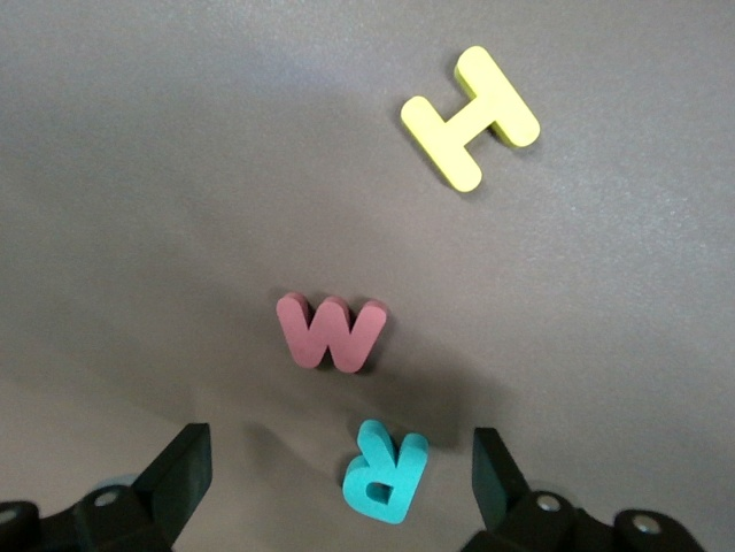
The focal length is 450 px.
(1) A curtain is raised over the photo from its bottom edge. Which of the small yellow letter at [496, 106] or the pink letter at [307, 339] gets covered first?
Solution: the pink letter
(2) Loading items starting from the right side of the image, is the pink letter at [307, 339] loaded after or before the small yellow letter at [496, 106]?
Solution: after
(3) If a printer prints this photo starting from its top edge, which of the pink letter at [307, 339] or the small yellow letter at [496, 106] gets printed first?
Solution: the small yellow letter
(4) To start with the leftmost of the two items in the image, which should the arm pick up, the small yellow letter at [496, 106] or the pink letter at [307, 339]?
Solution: the pink letter
